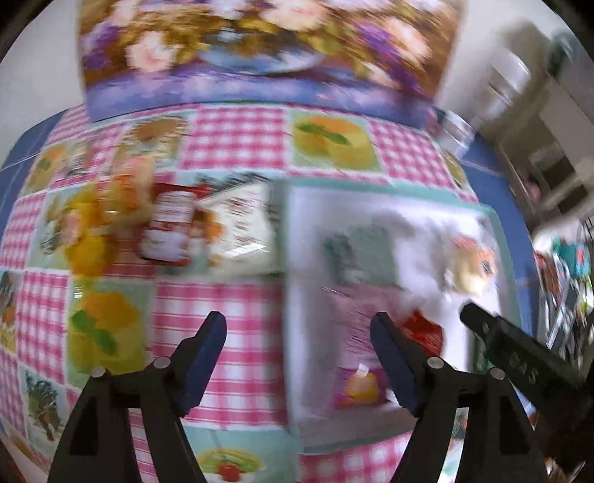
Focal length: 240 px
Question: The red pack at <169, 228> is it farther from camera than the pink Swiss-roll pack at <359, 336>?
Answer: Yes

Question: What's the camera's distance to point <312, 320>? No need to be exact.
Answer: 19 cm

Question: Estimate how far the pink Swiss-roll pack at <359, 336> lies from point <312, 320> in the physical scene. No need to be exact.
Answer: 5 cm

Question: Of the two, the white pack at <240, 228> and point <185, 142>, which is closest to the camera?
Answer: The white pack at <240, 228>

